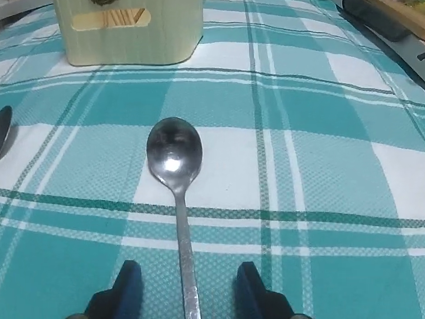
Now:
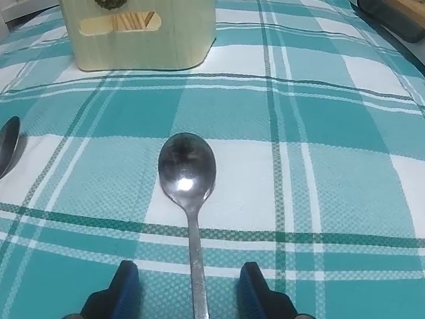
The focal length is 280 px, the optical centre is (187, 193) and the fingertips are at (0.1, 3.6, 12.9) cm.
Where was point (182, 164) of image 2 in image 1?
[170, 146]
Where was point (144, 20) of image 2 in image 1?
[134, 16]
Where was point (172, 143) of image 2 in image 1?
[159, 126]
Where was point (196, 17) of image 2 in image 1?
[184, 14]
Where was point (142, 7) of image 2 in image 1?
[132, 4]
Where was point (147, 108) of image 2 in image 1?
[136, 99]
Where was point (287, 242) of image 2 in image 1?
[271, 220]
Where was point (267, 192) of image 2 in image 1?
[251, 174]
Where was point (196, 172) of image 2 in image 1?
[183, 153]
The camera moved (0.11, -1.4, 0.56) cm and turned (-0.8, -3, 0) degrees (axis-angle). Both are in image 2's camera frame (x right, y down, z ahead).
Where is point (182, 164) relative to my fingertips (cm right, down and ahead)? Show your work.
Match in image 1: (170, 146)
Lens distortion: small
Corrected for the turn = (170, 146) rotated by (0.8, 3, 0) degrees = (185, 142)
Disparity in y = 142 - 164 = -22 px
Pixels from centre = 142 - 193 = -51 px
Depth = (focal length * move down - pixels from centre * move ahead) / disparity = (280 * (-1.4) - (-51) * 0.56) / (-22) = (-392 - (-28.56)) / (-22) = -363.44 / (-22) = 16.5 cm
Right of the camera = (x - centre x) * depth / focal length = (182 - 187) * 16.5 / 280 = -0.3 cm
Down from the camera = (y - centre y) * depth / focal length = (164 - 193) * 16.5 / 280 = -1.7 cm
From the fingertips = (right, down, depth) - fingertips = (-0.3, -1.7, 16.5) - (0.1, 3.6, 12.9) = (-0.4, -5.3, 3.6) cm
Is that point where the fingertips would close? no
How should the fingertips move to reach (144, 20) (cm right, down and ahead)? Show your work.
Match in image 1: (134, 16)
Lens distortion: too large to triangulate
Depth: about 23.3 cm
Right of the camera: about -4.2 cm
Down from the camera: about -16.9 cm
From the fingertips = (right, down, depth) - fingertips = (-4.2, -16.9, 23.3) - (0.1, 3.6, 12.9) = (-4.3, -20.5, 10.4) cm
Is that point where the fingertips would close? no
